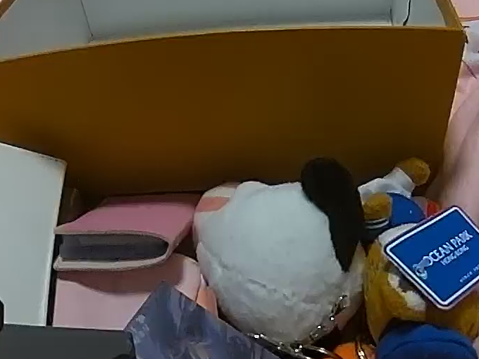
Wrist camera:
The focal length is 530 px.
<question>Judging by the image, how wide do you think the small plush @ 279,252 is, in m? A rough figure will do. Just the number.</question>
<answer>0.08</answer>
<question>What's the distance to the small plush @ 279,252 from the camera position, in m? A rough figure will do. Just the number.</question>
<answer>0.24</answer>
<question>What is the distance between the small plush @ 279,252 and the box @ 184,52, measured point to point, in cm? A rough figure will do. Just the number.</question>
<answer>11</answer>
